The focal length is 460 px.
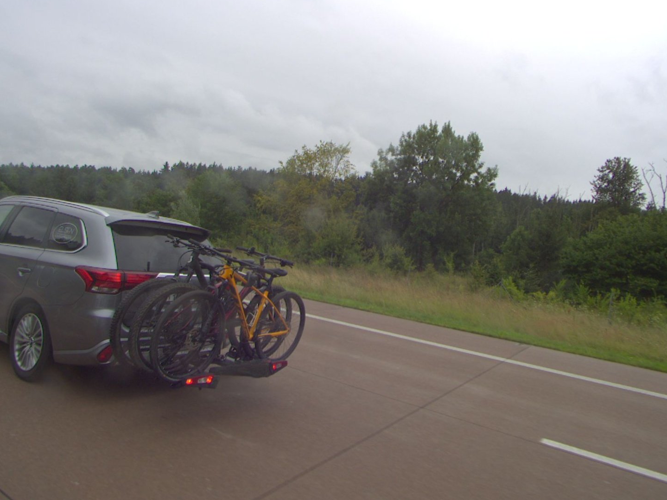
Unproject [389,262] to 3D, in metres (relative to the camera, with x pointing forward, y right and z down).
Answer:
(28.99, 3.56, 0.79)

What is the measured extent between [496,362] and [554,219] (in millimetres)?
40441

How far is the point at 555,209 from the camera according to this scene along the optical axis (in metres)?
43.5

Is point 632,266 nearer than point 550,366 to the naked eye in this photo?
No

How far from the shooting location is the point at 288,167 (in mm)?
47879

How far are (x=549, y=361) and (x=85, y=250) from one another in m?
8.00

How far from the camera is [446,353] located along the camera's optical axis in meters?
8.16

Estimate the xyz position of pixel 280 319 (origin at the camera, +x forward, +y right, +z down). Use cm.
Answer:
(289, -33, 42)

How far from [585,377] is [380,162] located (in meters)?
38.3

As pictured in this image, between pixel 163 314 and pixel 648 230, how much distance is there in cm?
3495

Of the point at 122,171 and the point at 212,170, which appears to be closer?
the point at 212,170

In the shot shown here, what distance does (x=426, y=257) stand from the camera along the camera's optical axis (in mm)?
39913

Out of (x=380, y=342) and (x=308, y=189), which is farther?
(x=308, y=189)

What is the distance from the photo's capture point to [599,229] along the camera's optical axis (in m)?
34.0

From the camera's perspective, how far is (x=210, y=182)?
4749 cm

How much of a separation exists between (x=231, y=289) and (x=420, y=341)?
259 inches

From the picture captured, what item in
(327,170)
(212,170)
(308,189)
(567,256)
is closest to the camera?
(567,256)

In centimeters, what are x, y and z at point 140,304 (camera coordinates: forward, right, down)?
(337, -139, 38)

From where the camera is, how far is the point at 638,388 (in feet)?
23.7

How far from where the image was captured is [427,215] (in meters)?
37.5

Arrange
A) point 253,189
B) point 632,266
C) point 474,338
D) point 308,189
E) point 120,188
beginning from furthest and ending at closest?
1. point 253,189
2. point 120,188
3. point 308,189
4. point 632,266
5. point 474,338

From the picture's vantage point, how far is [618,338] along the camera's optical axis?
43.8 feet

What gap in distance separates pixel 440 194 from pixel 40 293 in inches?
1651
